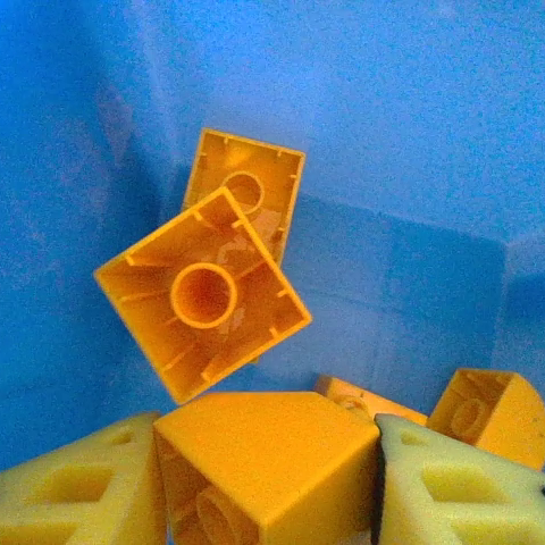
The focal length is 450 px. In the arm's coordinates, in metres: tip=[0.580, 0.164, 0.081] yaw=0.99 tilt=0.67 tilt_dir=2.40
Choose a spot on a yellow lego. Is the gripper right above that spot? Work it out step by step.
Yellow lego: at (253, 437)
Going straight down, the gripper lands at: (266, 442)
Error right in the image ≈ -0.004 m
Error up in the image ≈ 0.003 m
Image right, in the arm's axes = (cos(yaw), sin(yaw)) = (cos(0.99), sin(0.99)) = (0.549, 0.836)
Image up, in the arm's axes = (-sin(yaw), cos(yaw)) = (-0.836, 0.549)
Move = error right · image right + error up · image up = -0.004 · (0.549, 0.836) + 0.003 · (-0.836, 0.549) = (-0.005, -0.002) m
Target = tip + move = (0.580, 0.164) + (-0.005, -0.002) = (0.575, 0.162) m
Length of the move = √((-0.005)² + (-0.002)²) = 0.005 m
Lined up (within 0.02 m)? 0.005 < 0.02, so yes
